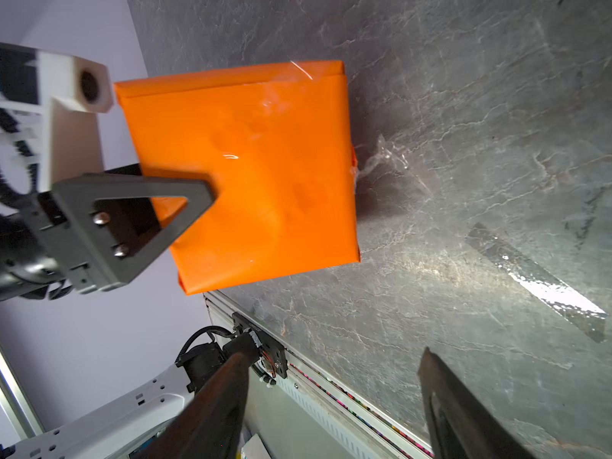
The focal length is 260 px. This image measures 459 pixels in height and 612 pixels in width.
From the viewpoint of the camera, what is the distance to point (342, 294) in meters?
0.312

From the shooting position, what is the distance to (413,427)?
0.936 ft

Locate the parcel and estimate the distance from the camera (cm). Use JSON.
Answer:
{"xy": [260, 179], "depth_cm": 18.4}

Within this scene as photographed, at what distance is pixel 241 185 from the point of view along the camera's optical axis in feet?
0.610

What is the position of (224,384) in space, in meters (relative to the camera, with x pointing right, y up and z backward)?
(-0.023, -0.042, -0.080)

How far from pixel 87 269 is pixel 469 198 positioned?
0.267m

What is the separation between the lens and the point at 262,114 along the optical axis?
0.551 ft

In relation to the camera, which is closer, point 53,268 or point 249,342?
point 53,268

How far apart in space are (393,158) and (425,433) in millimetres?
278

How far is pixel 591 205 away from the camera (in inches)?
4.89

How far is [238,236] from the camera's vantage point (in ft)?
0.660

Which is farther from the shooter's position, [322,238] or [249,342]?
[249,342]

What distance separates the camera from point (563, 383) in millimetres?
159

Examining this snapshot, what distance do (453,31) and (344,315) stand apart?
281 millimetres

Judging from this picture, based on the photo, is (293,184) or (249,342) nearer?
(293,184)

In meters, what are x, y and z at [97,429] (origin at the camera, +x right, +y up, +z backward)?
(-0.277, -0.252, -0.390)

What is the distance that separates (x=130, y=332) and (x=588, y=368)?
2.829ft

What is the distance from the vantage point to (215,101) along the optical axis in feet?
0.549
